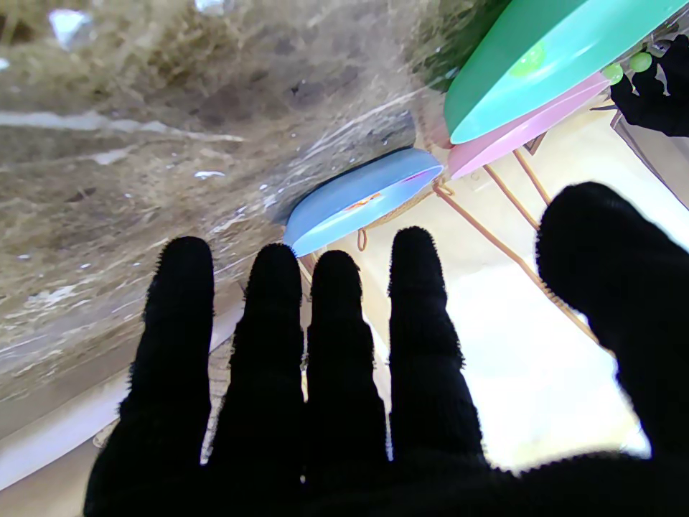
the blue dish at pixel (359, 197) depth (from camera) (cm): 25.7
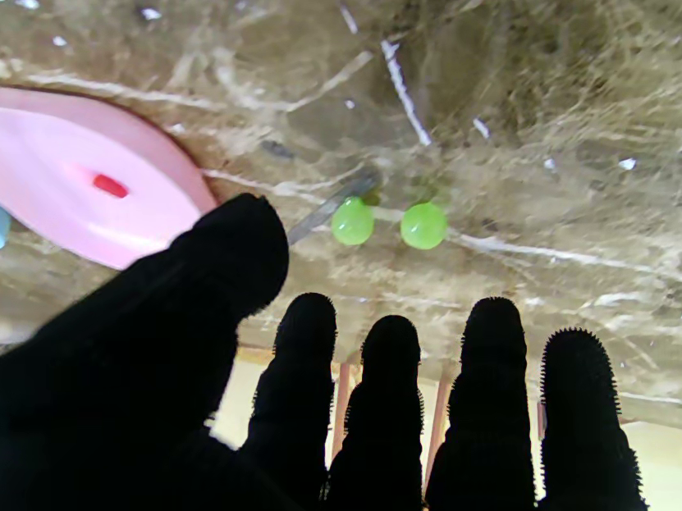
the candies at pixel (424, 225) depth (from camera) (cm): 19.9
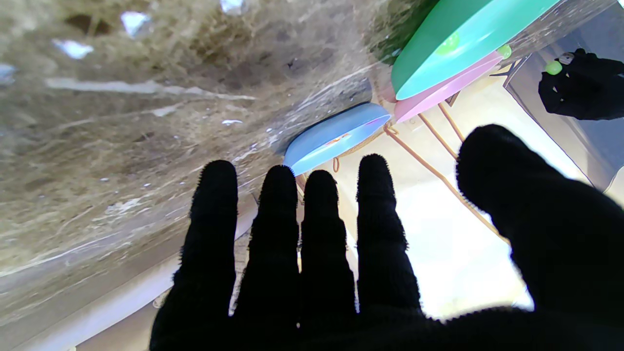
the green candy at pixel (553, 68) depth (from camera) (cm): 36.8
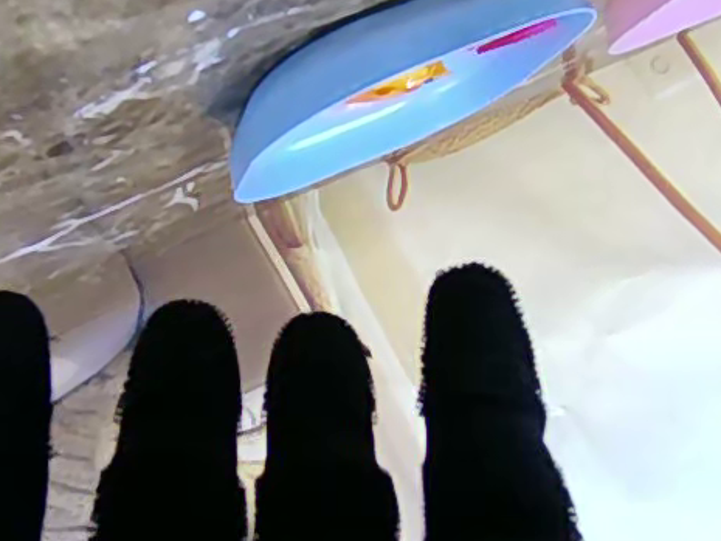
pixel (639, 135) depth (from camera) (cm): 71.1
